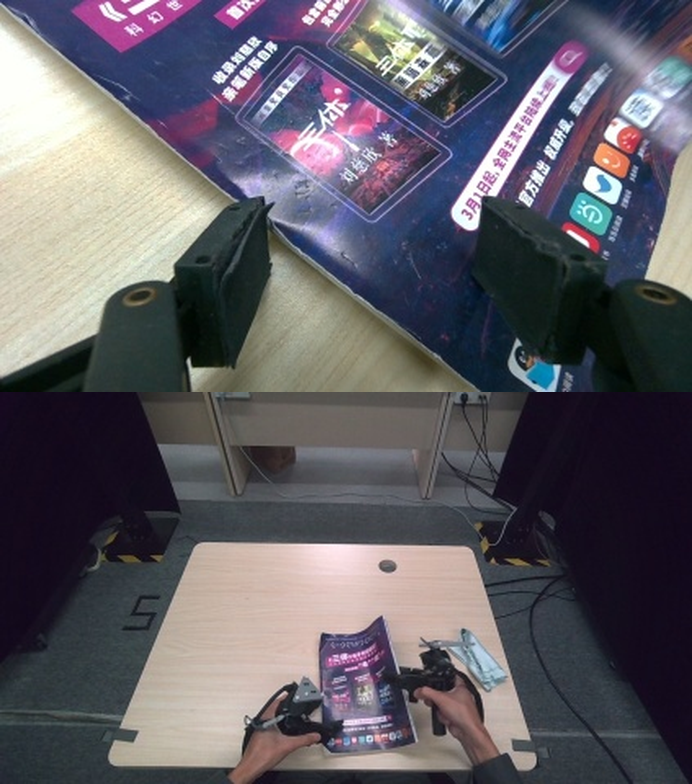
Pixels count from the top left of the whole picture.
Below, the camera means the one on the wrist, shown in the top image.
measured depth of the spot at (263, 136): 4.1 in
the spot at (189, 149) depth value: 3.9 in
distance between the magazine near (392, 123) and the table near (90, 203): 3.8 in
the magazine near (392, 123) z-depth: 4.5 in
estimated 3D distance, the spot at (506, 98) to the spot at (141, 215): 5.1 in
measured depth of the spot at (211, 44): 4.5 in
